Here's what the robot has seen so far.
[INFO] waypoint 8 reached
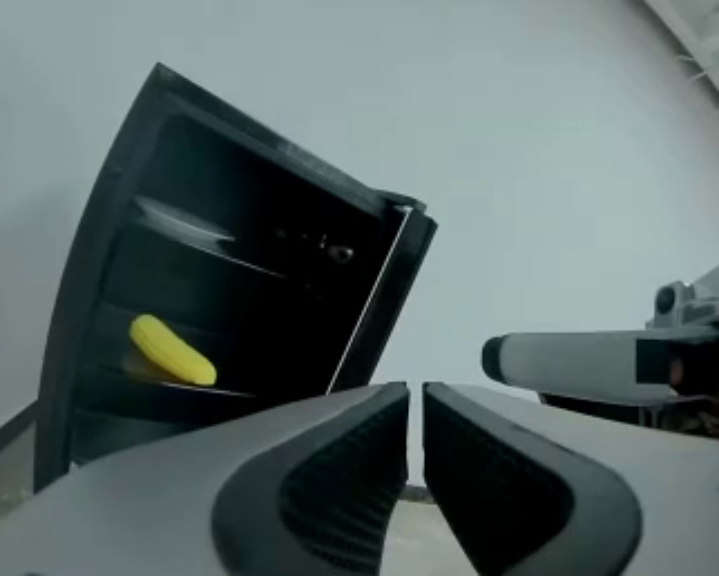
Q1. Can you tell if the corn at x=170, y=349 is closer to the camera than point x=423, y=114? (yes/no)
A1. Yes.

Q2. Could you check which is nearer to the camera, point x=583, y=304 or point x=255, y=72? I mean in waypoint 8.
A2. Of point x=583, y=304 and point x=255, y=72, the lower depth value goes to point x=255, y=72.

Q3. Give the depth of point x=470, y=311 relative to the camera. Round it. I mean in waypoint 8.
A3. Looking through the camera, point x=470, y=311 is about 124 centimetres away.

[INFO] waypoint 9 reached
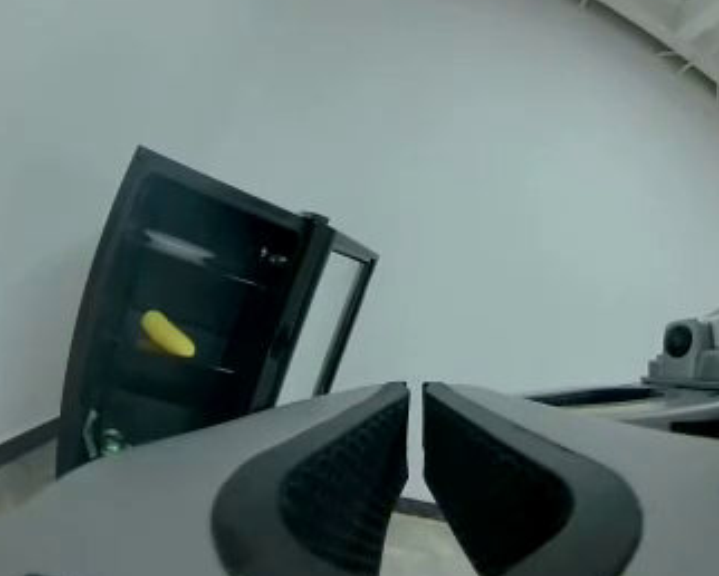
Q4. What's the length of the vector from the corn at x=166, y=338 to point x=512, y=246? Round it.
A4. Straight-line distance, the corn at x=166, y=338 to point x=512, y=246: 123 centimetres.

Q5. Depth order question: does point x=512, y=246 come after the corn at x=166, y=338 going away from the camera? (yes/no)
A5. Yes.

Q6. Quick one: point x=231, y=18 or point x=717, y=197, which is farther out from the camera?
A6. From the camera's viewpoint, the farther of point x=717, y=197 and point x=231, y=18 is point x=717, y=197.

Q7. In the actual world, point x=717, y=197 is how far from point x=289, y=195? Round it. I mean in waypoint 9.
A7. As the crow flies, point x=717, y=197 to point x=289, y=195 is 234 centimetres.

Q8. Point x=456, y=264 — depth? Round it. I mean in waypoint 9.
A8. The distance between the camera and point x=456, y=264 comes out to 131 centimetres.

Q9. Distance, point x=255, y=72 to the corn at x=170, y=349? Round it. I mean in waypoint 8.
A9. The 3D distance between point x=255, y=72 and the corn at x=170, y=349 comes to 87 centimetres.

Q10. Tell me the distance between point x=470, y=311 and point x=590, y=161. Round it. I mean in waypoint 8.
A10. From point x=470, y=311 to point x=590, y=161 it is 86 centimetres.

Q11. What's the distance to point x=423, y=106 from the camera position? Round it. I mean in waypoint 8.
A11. Relative to the camera, point x=423, y=106 sits at a depth of 103 centimetres.

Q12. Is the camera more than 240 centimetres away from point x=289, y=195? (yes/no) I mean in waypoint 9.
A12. No.

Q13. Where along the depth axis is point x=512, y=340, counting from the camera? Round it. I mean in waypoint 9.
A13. Looking through the camera, point x=512, y=340 is about 133 centimetres away.

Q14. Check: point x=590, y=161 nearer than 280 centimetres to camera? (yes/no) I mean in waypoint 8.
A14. Yes.

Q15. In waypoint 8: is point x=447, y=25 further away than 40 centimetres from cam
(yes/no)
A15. Yes.

